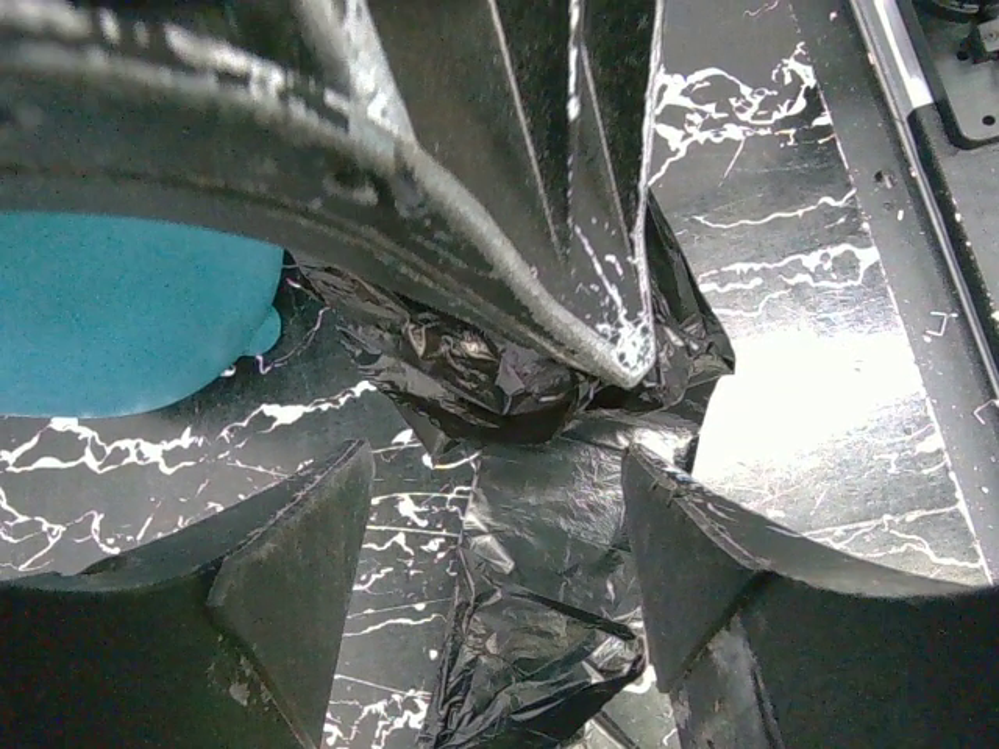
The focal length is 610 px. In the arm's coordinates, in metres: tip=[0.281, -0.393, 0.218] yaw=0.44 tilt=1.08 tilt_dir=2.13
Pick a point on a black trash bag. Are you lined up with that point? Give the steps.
Black trash bag: at (542, 646)
Spot straight below the gripper: (568, 486)
Error right in the picture ≈ -0.014 m
Error up in the picture ≈ -0.086 m
Picture right, in the arm's axes = (cos(yaw), sin(yaw)) = (cos(0.44), sin(0.44)) = (0.905, 0.426)
Picture up, in the arm's axes = (-sin(yaw), cos(yaw)) = (-0.426, 0.905)
Move = error right * picture right + error up * picture up = -0.014 * (0.905, 0.426) + (-0.086) * (-0.426, 0.905) = (0.024, -0.084) m
Goal = tip + move = (0.281, -0.393) + (0.024, -0.084) = (0.305, -0.477) m
Distance to move = sqrt(0.024^2 + (-0.084)^2) = 0.087 m
Lined up (within 0.02 m)? 0.087 >= 0.02, so no
